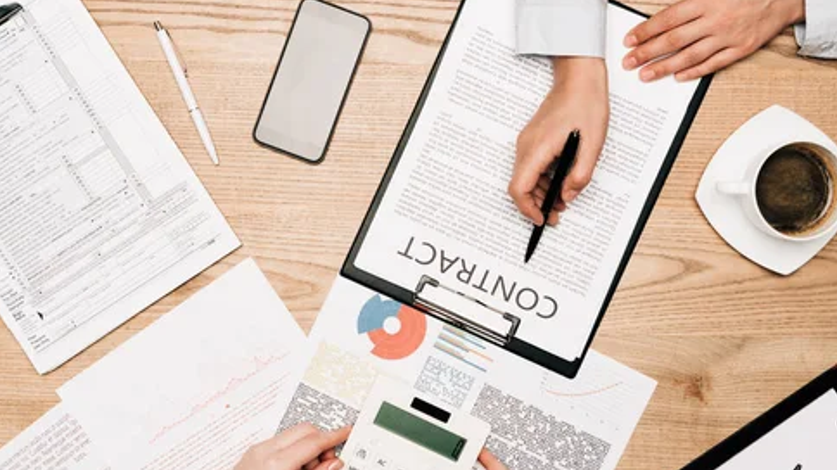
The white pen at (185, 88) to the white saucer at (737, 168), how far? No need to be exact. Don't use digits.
Nineteen inches.
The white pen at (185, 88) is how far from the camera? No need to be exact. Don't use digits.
Forty-four inches.
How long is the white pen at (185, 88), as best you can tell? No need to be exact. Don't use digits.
Five inches.
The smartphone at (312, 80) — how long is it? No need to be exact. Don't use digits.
Five inches.
